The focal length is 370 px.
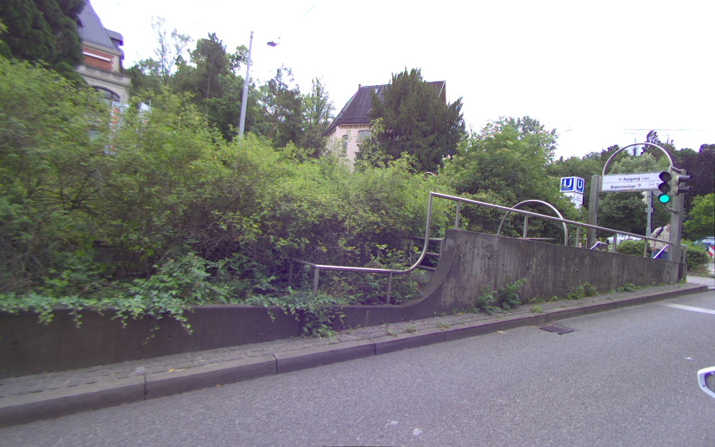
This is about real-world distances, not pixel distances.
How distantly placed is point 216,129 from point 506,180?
8.35m

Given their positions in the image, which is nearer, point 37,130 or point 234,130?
point 37,130

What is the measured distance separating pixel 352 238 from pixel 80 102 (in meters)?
4.14

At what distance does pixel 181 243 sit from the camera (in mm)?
4459

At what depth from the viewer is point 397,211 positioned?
6386 mm

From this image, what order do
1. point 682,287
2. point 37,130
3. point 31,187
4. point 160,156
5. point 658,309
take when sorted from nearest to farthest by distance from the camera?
point 37,130 → point 31,187 → point 160,156 → point 658,309 → point 682,287

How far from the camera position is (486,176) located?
11.0 m

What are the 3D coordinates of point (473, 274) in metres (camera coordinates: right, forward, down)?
(1.81, 5.86, 0.74)

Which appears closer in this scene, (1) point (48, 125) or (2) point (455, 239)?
(1) point (48, 125)

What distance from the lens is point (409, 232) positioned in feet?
22.0

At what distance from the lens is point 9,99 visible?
4087 mm

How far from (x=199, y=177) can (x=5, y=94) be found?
240 cm

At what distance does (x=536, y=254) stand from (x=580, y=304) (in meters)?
1.17

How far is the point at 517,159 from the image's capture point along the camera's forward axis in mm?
10429

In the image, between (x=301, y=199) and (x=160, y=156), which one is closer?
(x=301, y=199)

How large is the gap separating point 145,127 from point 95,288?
6.90ft

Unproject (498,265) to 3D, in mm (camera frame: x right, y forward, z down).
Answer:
(2337, 6191, 636)

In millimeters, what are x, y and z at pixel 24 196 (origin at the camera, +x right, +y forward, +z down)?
(-3733, 4072, -321)

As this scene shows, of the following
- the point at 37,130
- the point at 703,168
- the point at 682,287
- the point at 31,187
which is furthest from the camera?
the point at 703,168

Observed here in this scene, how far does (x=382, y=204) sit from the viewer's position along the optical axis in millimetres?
5932

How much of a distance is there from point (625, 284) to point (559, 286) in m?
2.39

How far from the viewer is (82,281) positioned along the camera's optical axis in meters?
4.17

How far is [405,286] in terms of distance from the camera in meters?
5.53
